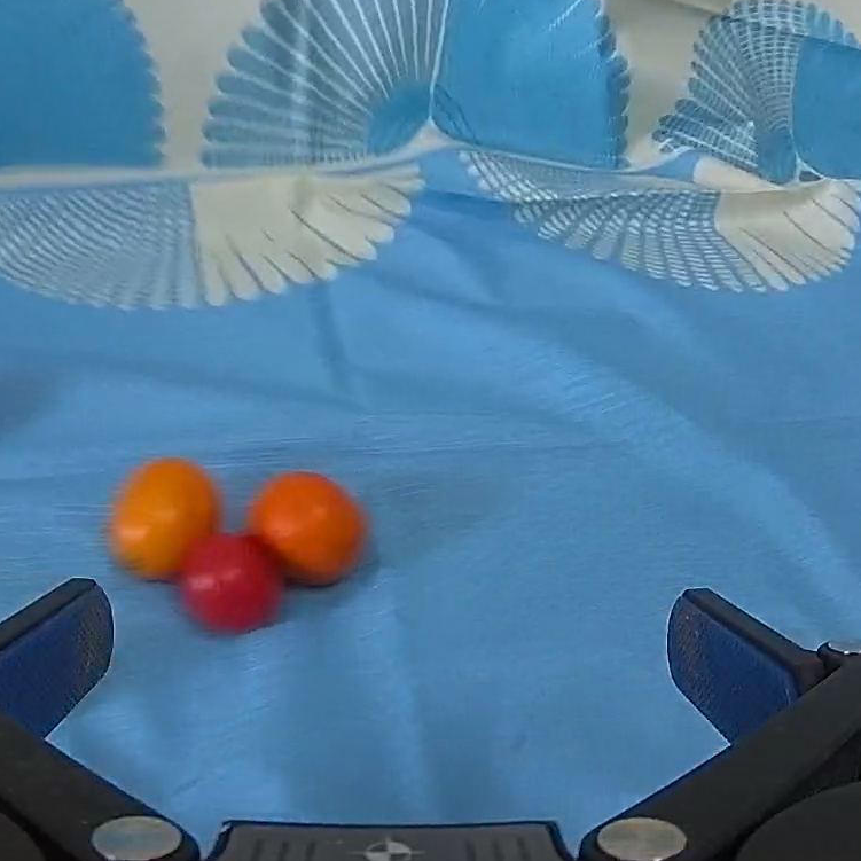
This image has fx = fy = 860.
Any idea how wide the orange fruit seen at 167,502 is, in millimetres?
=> about 39 millimetres
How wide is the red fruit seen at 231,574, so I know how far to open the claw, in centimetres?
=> about 3.0 centimetres
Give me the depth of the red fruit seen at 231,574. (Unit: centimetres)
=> about 24.1 centimetres
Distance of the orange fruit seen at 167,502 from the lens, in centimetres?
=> about 25.6 centimetres
